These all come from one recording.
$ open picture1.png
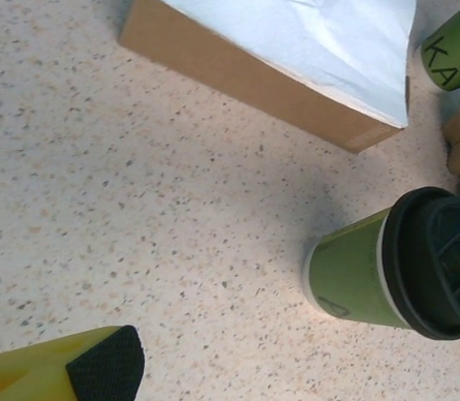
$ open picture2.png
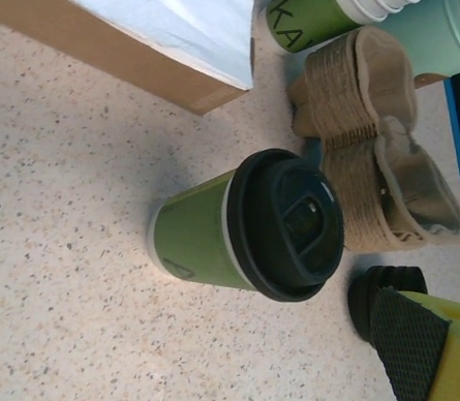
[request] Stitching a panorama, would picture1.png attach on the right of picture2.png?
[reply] no
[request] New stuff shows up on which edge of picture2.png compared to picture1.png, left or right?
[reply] right
